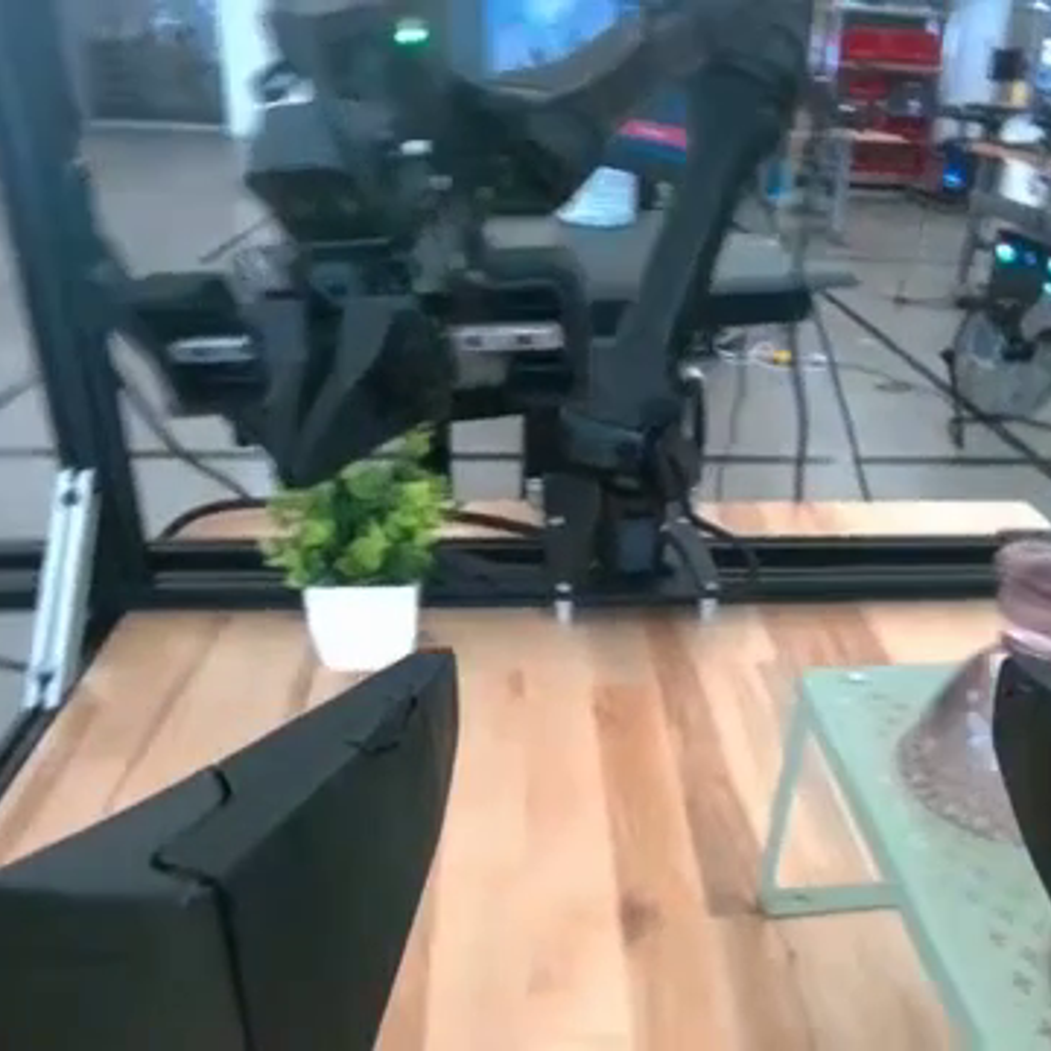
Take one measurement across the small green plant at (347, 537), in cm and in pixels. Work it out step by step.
True size ≈ 10.8 cm
Edge pixels: (280, 569), (447, 492)
Size in pixels = sqrt((447 - 280)^2 + (569 - 492)^2) = 184 px
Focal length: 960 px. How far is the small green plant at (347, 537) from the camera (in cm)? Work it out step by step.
Depth = focal length * true size / size in pixels = 960 * 10.8 / 184 = 56.3 cm
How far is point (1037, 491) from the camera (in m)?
3.069
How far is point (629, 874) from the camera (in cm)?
47.6
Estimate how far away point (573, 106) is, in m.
0.494
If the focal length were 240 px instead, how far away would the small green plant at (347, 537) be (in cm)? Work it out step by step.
Depth = focal length * true size / size in pixels = 240 * 10.8 / 184 = 14.1 cm
